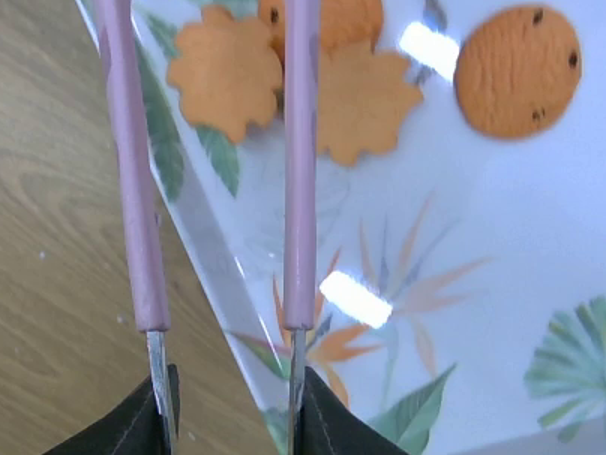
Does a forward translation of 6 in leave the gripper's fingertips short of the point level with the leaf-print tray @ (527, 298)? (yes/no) no
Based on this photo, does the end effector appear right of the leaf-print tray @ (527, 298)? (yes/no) no
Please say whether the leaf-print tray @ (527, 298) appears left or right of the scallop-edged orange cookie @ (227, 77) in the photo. right
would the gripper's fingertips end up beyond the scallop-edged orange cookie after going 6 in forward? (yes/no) yes
